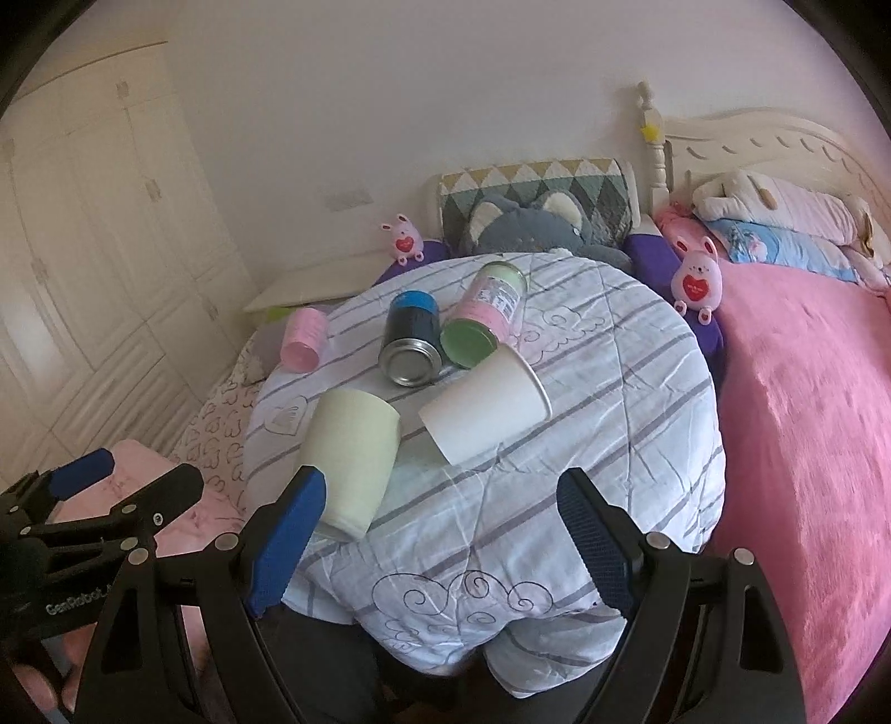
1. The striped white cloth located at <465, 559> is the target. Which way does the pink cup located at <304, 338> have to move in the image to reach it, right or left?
right
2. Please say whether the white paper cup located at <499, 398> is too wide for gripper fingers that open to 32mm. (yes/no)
Yes
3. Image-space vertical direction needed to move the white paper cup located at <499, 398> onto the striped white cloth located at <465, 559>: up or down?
down
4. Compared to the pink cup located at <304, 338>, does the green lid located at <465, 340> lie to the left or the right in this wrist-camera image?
right
